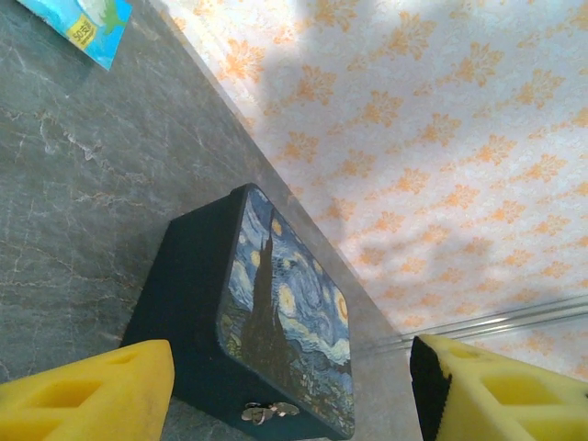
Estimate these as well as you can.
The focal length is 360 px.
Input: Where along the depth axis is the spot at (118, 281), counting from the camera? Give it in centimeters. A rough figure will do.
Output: 22 cm.
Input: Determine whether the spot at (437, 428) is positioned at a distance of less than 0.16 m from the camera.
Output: Yes.
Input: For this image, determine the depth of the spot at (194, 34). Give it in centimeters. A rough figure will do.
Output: 42 cm.
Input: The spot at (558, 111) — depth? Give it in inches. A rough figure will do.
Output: 19 in.
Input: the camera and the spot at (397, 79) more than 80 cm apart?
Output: No.
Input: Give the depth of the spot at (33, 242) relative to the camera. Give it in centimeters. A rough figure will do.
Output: 18 cm.
